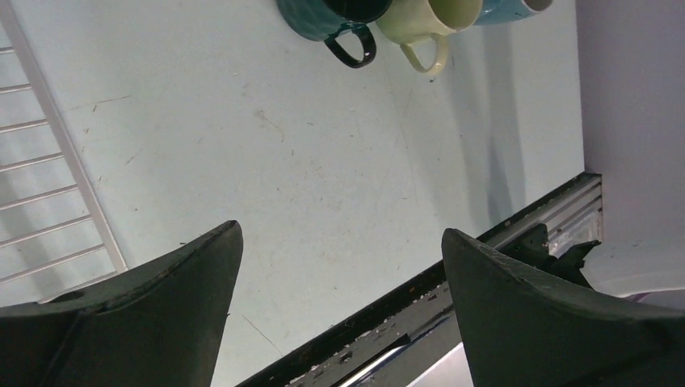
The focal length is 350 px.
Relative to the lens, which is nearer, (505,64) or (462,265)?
(462,265)

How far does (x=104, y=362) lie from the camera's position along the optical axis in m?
0.070

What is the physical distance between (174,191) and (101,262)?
0.277 ft

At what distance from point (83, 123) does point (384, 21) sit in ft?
1.024

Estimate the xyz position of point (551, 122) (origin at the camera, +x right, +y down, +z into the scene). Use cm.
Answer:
(36.4, -12.7, 60.6)

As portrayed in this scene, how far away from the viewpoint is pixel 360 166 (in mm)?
419

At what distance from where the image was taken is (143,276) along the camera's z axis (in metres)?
0.091

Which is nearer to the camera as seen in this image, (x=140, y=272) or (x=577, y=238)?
(x=140, y=272)

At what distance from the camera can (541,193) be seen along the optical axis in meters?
0.620

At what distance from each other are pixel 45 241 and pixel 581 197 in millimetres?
820

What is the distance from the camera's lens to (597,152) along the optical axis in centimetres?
70.0

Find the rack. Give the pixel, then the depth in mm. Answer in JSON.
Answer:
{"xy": [49, 161], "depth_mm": 272}

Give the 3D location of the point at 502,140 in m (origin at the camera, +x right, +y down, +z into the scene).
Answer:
(0.250, -0.086, 0.546)

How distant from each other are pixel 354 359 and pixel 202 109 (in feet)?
1.157

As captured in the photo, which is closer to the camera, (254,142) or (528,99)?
(254,142)

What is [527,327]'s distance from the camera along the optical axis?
0.245 ft

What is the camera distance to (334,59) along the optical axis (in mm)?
383

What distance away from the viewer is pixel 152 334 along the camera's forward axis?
8.5 centimetres
